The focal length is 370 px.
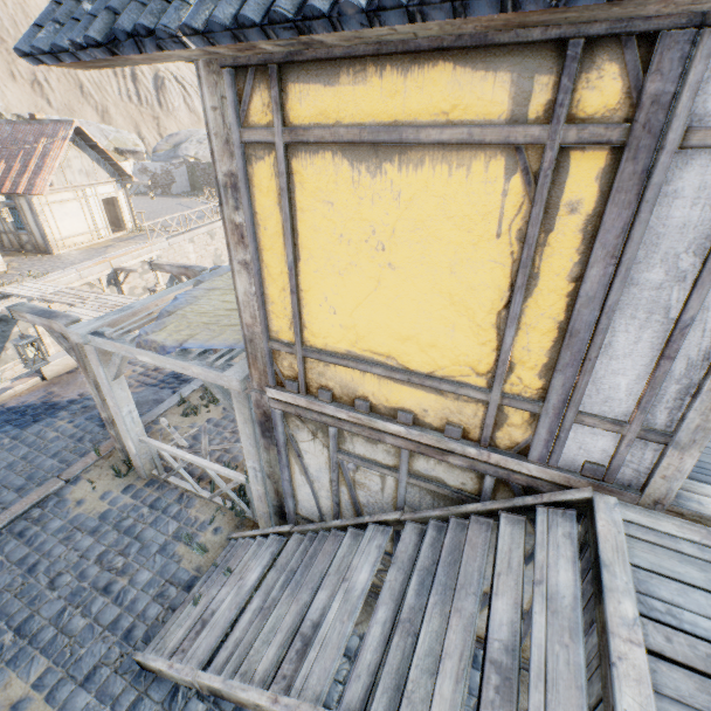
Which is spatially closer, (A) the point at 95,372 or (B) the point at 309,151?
(B) the point at 309,151

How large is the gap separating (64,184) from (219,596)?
23.2m

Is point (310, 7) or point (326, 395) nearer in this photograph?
point (310, 7)

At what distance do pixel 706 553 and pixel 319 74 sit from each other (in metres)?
3.99

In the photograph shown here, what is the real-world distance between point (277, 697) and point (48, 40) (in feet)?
16.0

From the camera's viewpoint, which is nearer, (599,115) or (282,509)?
(599,115)

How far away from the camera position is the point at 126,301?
527 inches

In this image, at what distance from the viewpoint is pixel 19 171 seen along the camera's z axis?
18.3 m

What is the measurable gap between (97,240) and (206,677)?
24535 millimetres

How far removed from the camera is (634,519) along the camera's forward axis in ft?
8.66

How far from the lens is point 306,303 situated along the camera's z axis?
3.29 meters

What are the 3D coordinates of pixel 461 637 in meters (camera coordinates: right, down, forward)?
(0.70, 1.88, 2.51)

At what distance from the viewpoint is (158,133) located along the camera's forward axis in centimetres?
5458

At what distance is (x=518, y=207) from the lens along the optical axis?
2.27 m

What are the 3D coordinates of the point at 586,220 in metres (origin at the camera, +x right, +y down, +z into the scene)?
(1.34, -0.78, 2.16)

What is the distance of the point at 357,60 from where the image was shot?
2256 mm

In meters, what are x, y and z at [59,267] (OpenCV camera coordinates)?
(-14.01, -4.17, 17.63)

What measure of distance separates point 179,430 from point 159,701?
4622mm

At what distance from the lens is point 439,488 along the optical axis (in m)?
3.59

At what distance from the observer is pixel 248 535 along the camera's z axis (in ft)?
17.9

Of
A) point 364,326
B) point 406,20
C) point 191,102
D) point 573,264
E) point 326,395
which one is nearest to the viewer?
point 406,20

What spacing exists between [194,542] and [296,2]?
21.1 ft

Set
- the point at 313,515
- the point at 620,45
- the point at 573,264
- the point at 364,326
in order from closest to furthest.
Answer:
1. the point at 620,45
2. the point at 573,264
3. the point at 364,326
4. the point at 313,515
